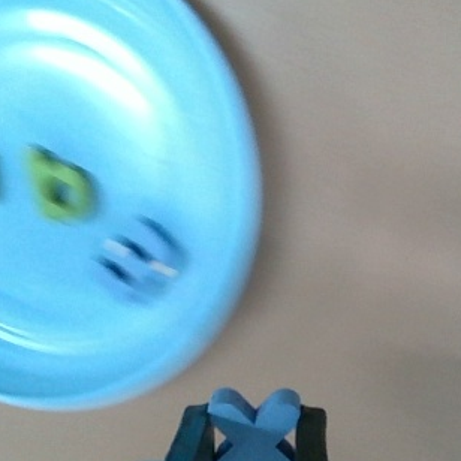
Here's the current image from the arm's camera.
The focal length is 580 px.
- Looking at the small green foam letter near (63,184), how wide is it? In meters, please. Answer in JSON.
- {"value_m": 0.023}
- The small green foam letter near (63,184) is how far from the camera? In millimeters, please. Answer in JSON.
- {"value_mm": 245}
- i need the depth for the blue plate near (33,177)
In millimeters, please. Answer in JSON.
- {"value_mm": 244}
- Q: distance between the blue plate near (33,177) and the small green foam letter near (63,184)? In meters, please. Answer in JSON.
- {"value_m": 0.013}
